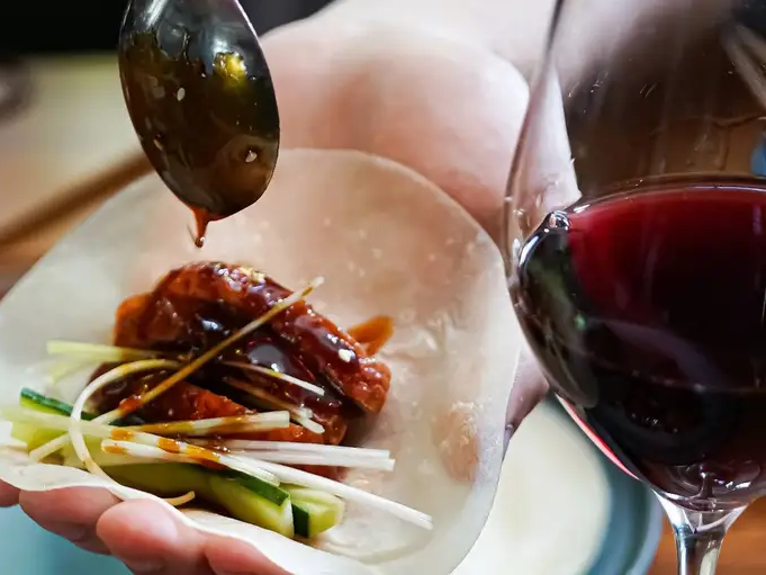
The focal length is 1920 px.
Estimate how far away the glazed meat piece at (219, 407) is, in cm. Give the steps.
Opposite edges: (90, 397), (344, 415)
True size ≈ 6.1 cm
Size in the image = √((344 - 90)² + (415 - 397)²) = 255 px
Distance = focal length × true size / size in the image = 1920 × 6.1 / 255 = 45.9 cm
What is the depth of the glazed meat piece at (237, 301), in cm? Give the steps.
Opposite edges: (119, 304), (386, 398)
True size ≈ 7.0 cm
Size in the image = √((386 - 119)² + (398 - 304)²) = 283 px
Distance = focal length × true size / size in the image = 1920 × 7.0 / 283 = 47.5 cm
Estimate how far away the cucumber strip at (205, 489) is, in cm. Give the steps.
Opposite edges: (106, 467), (293, 525)
True size ≈ 4.5 cm
Size in the image = √((293 - 106)² + (525 - 467)²) = 196 px
Distance = focal length × true size / size in the image = 1920 × 4.5 / 196 = 44.1 cm
